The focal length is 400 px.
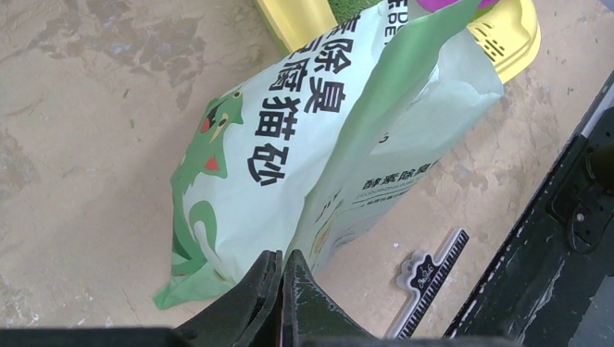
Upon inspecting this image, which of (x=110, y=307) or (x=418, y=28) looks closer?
(x=418, y=28)

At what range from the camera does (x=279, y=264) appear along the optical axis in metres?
0.125

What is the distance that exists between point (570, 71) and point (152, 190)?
22.41 inches

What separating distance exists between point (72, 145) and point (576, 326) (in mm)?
566

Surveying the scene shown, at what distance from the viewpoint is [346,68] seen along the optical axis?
243mm

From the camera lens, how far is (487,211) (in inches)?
18.23

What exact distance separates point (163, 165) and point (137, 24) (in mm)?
167

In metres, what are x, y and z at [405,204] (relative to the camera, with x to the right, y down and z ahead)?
(0.109, 0.035, 0.442)

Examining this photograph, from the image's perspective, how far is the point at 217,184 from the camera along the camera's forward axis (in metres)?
0.249

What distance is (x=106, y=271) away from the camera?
359 millimetres

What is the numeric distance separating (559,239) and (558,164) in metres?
0.103

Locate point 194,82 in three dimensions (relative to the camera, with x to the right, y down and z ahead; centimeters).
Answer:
(-12.2, -9.8, 43.6)

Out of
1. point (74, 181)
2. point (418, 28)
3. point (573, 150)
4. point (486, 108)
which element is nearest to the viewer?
point (418, 28)

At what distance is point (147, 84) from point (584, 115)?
21.99 inches

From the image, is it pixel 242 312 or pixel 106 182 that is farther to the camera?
pixel 106 182

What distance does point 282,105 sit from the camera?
24.9 centimetres

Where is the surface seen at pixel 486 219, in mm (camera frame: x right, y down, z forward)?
(208, 54, 459)

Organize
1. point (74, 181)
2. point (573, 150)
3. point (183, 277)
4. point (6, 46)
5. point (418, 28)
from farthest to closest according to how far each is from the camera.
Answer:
point (573, 150)
point (6, 46)
point (74, 181)
point (183, 277)
point (418, 28)

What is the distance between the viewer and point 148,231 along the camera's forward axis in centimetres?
37.8

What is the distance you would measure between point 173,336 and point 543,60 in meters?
0.644

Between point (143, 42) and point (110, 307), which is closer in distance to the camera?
point (110, 307)

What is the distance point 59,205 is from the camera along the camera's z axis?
0.368 metres

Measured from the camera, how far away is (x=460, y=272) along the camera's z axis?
0.432 metres
